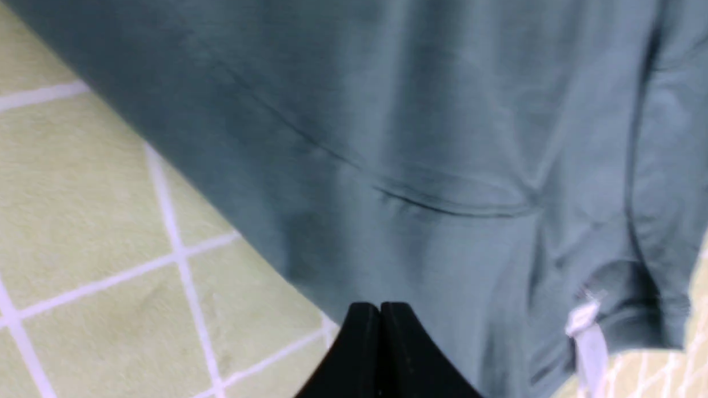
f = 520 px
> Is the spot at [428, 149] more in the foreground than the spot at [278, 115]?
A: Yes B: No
B
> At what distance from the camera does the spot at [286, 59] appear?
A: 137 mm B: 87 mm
A
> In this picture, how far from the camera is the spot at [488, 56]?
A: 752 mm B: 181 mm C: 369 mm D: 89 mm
B
